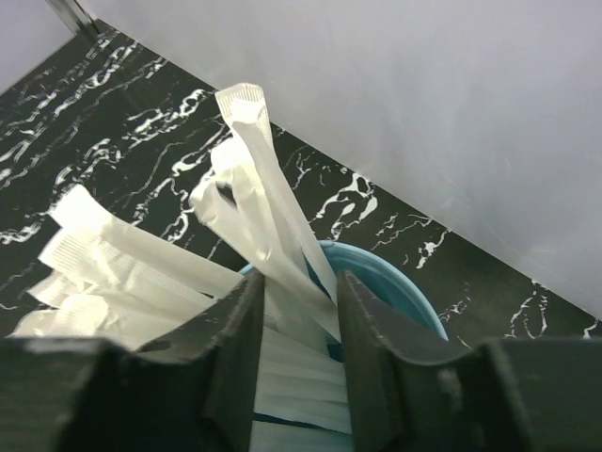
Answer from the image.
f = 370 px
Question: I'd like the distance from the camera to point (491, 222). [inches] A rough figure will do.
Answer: 10 inches

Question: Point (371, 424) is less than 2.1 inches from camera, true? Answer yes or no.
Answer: no

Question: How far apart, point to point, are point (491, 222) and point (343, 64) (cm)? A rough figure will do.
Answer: 15 centimetres

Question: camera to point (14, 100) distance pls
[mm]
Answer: 505 millimetres

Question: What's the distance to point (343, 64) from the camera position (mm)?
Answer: 239 millimetres

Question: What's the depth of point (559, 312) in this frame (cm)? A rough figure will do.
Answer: 27 centimetres

